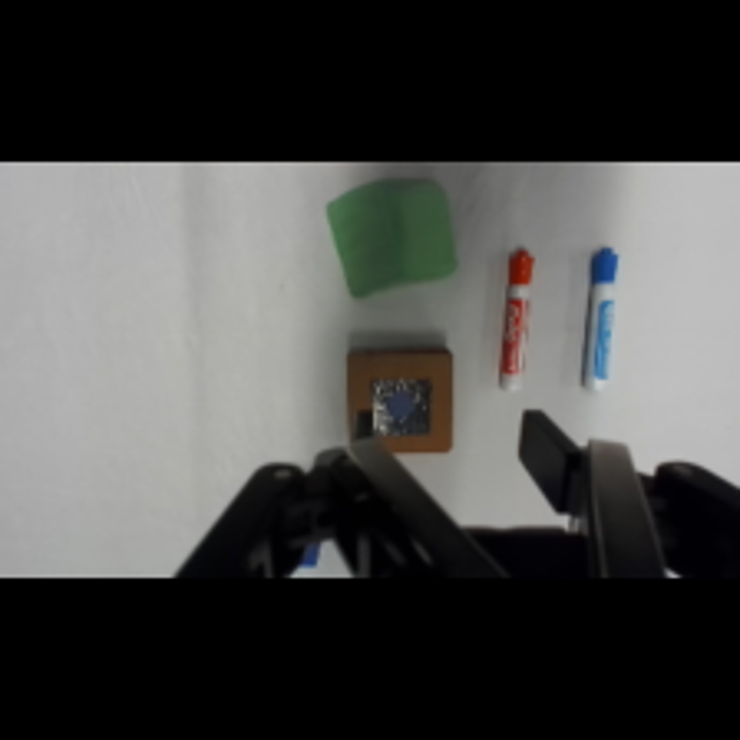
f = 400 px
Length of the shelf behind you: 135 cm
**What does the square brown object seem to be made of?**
It seems to be made of wood.

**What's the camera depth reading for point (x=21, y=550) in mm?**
406

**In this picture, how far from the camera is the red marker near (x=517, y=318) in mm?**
364

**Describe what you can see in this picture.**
Beyond a black gripper, a green item, a brown square block with a speckled dark patch and two markers lie on a white surface, with a bit of something blue near the bottom edge.

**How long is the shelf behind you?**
135 cm

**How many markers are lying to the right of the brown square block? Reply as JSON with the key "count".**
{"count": 2}

